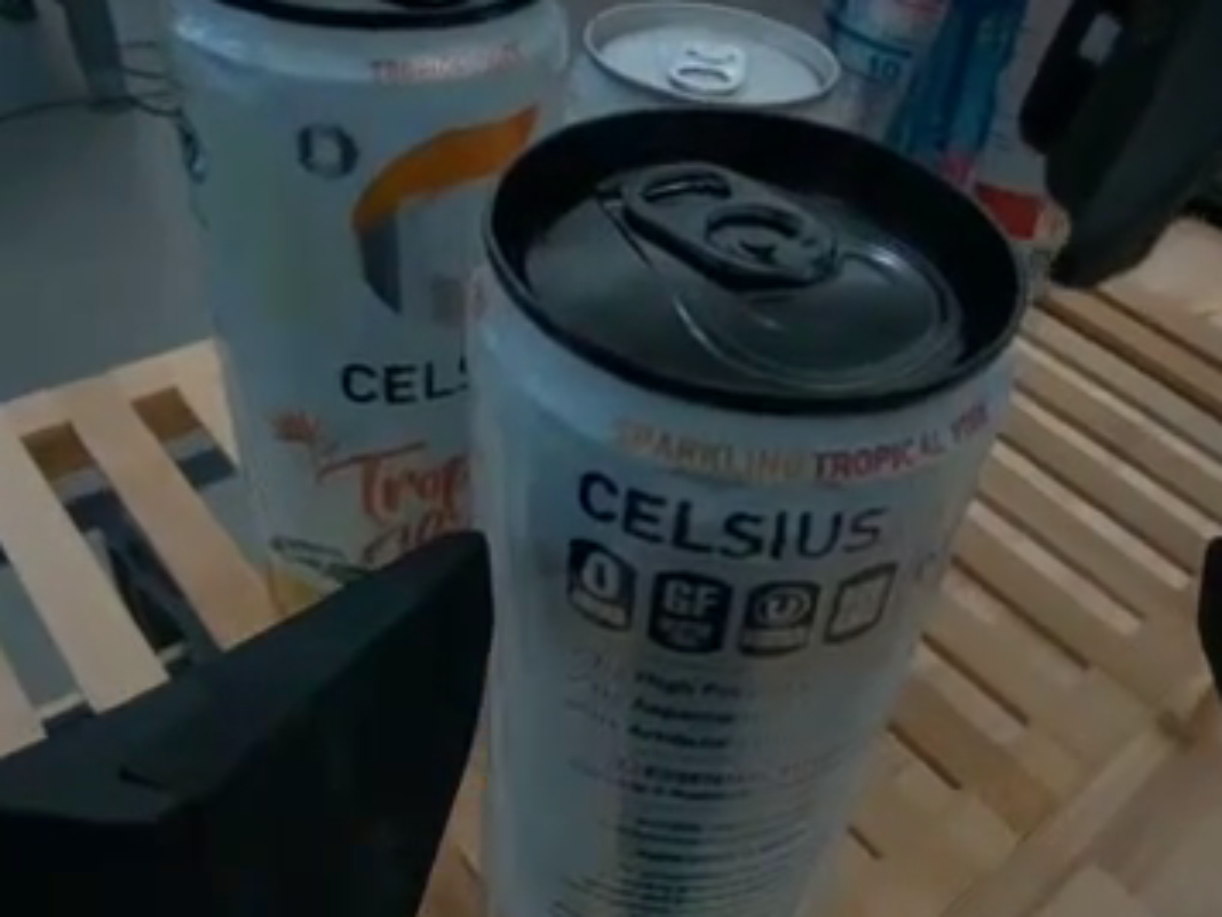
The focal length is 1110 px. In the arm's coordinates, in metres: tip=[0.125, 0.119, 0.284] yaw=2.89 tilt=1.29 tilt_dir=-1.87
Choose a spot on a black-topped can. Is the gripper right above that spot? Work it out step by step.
Black-topped can: at (750, 290)
Where the gripper would land: (871, 594)
Gap right in the image ≈ -0.016 m
Gap up in the image ≈ 0.013 m
Image right, in the arm's axes = (cos(yaw), sin(yaw)) = (cos(2.89), sin(2.89)) = (-0.969, 0.249)
Image up, in the arm's axes = (-sin(yaw), cos(yaw)) = (-0.249, -0.969)
Move = gap right × image right + gap up × image up = -0.016 × (-0.969, 0.249) + 0.013 × (-0.249, -0.969) = (0.012, -0.017) m
Goal = tip + move = (0.125, 0.119) + (0.012, -0.017) = (0.137, 0.102) m
Length of the move = √(0.012² + (-0.017)²) = 0.021 m
Lined up (within 0.02 m)? 0.021 ≥ 0.02, so no
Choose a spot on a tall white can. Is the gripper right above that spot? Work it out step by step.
Tall white can: at (369, 36)
Where the gripper would land: (871, 594)
Gap right in the image ≈ -0.065 m
Gap up in the image ≈ 0.061 m
Image right, in the arm's axes = (cos(yaw), sin(yaw)) = (cos(2.89), sin(2.89)) = (-0.969, 0.249)
Image up, in the arm's axes = (-sin(yaw), cos(yaw)) = (-0.249, -0.969)
Move = gap right × image right + gap up × image up = -0.065 × (-0.969, 0.249) + 0.061 × (-0.249, -0.969) = (0.048, -0.075) m
Goal = tip + move = (0.125, 0.119) + (0.048, -0.075) = (0.173, 0.044) m
Length of the move = √(0.048² + (-0.075)²) = 0.089 m
Lined up (within 0.02 m)? 0.089 ≥ 0.02, so no
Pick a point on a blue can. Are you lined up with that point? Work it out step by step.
Blue can: at (925, 12)
Where the gripper would land: (871, 594)
Gap right in the image ≈ 0.027 m
Gap up in the image ≈ 0.195 m
Image right, in the arm's axes = (cos(yaw), sin(yaw)) = (cos(2.89), sin(2.89)) = (-0.969, 0.249)
Image up, in the arm's axes = (-sin(yaw), cos(yaw)) = (-0.249, -0.969)
Move = gap right × image right + gap up × image up = 0.027 × (-0.969, 0.249) + 0.195 × (-0.249, -0.969) = (-0.075, -0.182) m
Goal = tip + move = (0.125, 0.119) + (-0.075, -0.182) = (0.050, -0.063) m
Length of the move = √((-0.075)² + (-0.182)²) = 0.197 m
Lined up (within 0.02 m)? 0.197 ≥ 0.02, so no
